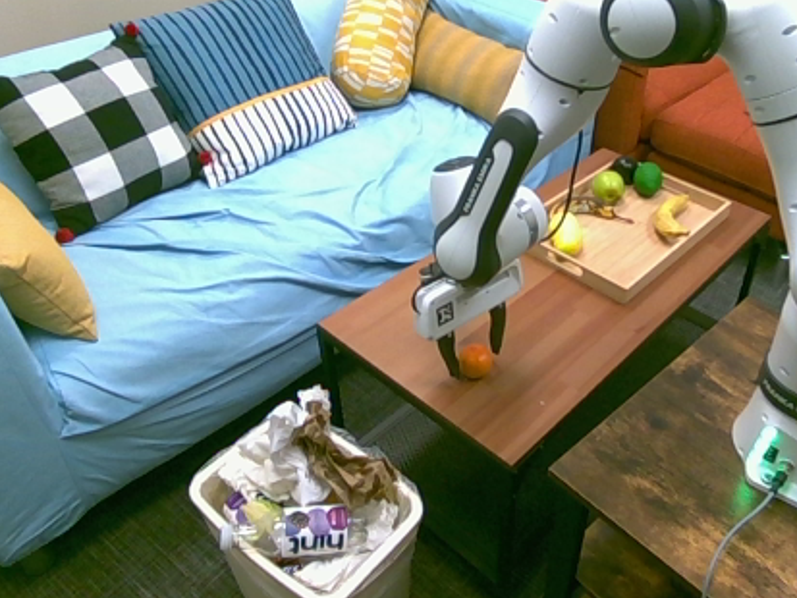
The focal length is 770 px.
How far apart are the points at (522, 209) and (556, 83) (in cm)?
21.0
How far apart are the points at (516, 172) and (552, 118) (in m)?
0.077
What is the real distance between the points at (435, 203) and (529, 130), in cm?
24.5
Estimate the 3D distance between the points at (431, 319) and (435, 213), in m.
0.158
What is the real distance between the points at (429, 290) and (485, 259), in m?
0.180
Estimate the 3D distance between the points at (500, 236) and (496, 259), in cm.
3.0
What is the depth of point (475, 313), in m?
1.191
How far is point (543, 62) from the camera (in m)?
0.892
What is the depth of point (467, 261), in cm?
98.6
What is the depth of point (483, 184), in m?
0.948
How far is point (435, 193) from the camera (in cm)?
109.4
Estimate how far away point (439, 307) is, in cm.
113.6
